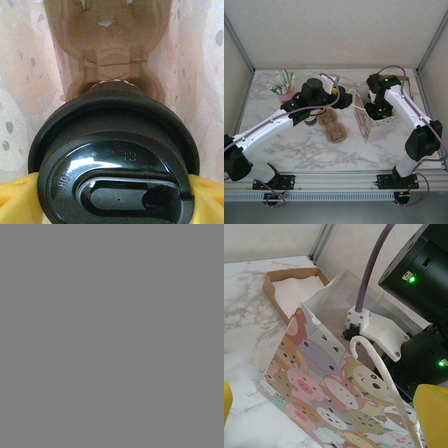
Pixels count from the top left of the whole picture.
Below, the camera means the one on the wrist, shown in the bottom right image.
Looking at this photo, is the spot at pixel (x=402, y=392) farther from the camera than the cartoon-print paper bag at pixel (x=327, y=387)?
no
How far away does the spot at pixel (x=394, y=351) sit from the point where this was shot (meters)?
around 0.210 meters
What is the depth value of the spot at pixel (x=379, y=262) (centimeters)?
around 63.8 centimeters
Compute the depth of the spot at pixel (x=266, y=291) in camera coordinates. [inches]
around 19.7 inches
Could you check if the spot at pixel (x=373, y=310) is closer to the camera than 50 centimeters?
yes
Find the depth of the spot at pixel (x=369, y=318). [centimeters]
around 23.7 centimeters
